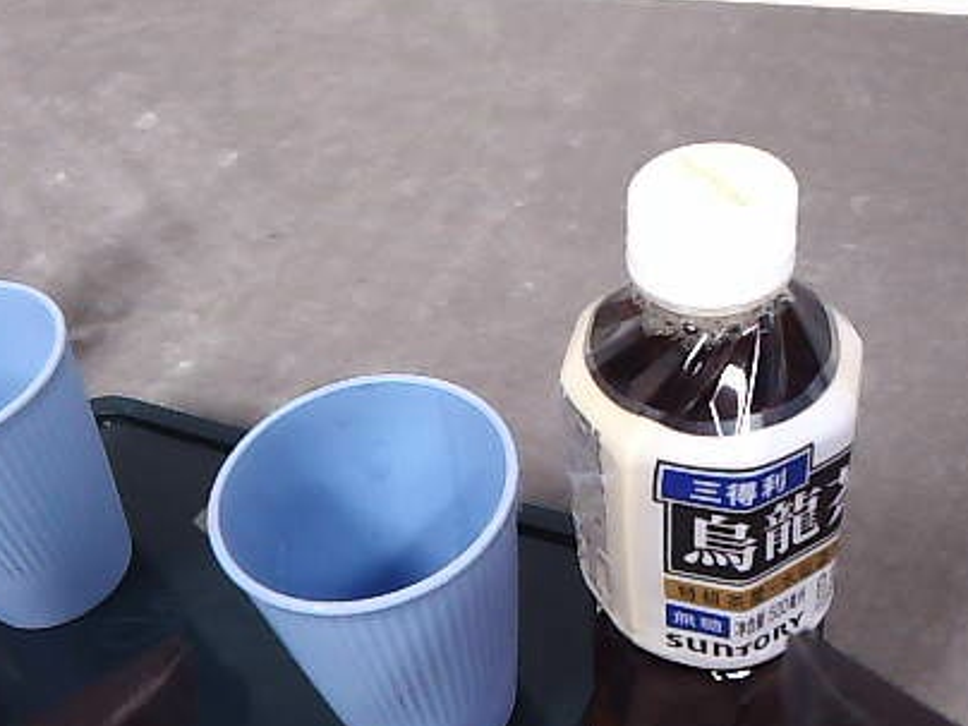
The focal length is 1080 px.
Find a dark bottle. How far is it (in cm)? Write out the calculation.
Position in the image: (712, 537)
Opposite edges: (572, 477), (843, 509)
Size in the image = sqrt((843 - 572)**2 + (509 - 477)**2) = 273 px
Real size ~ 5.6 cm
Depth = focal length * real size / size in the image = 1080 * 5.6 / 273 = 22.2 cm
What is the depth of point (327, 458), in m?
0.323
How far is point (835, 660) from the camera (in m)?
0.112
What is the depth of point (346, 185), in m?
0.582
